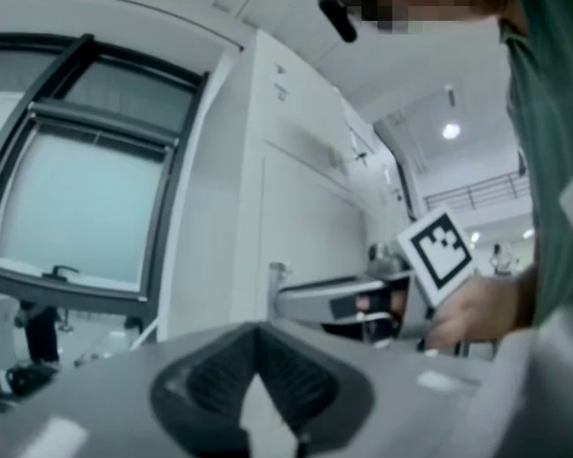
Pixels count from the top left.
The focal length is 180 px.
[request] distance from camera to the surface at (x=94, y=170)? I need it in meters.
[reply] About 0.566 meters from the camera.
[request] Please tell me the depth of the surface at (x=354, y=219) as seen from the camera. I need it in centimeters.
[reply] Its depth is about 41.3 centimeters.
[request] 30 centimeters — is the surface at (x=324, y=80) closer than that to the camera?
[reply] No
